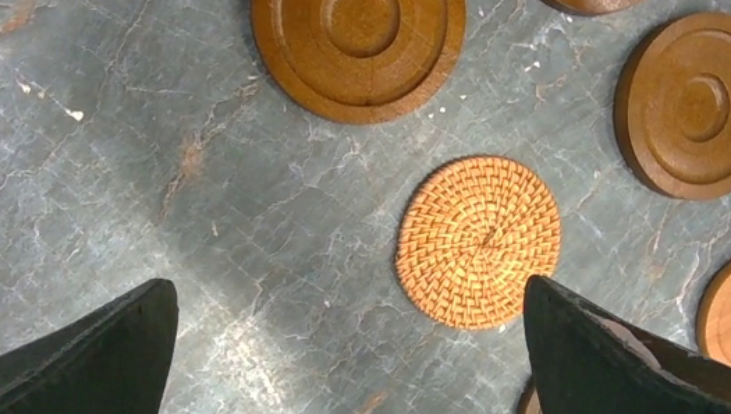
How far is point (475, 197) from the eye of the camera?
334mm

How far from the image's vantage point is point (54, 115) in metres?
0.28

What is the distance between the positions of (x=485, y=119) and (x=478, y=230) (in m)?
0.06

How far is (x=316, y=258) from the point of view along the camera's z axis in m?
0.32

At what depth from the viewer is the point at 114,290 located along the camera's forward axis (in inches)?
11.76

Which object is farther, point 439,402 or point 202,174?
point 439,402

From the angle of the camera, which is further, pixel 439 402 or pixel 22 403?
pixel 439 402

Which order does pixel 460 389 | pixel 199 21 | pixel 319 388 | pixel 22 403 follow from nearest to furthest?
pixel 22 403 → pixel 199 21 → pixel 319 388 → pixel 460 389

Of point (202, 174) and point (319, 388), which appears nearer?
point (202, 174)

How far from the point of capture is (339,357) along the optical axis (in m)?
0.33

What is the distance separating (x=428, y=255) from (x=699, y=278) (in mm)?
188

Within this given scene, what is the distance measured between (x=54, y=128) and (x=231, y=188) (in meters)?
0.09

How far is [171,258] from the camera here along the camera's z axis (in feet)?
1.00

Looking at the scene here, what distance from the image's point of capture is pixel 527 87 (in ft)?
1.11

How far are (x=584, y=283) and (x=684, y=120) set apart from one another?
4.43 inches

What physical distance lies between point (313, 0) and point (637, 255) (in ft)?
0.80

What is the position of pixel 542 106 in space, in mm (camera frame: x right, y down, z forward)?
(100, -57, 342)

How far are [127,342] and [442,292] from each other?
24.0 centimetres

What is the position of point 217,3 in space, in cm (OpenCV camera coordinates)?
(-7.2, -9.9, 29.2)

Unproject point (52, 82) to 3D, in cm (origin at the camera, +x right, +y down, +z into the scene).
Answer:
(-14.7, -5.8, 27.9)

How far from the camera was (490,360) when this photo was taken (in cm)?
35.7

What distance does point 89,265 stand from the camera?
29.4 centimetres

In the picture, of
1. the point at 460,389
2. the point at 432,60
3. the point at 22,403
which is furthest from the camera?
the point at 460,389
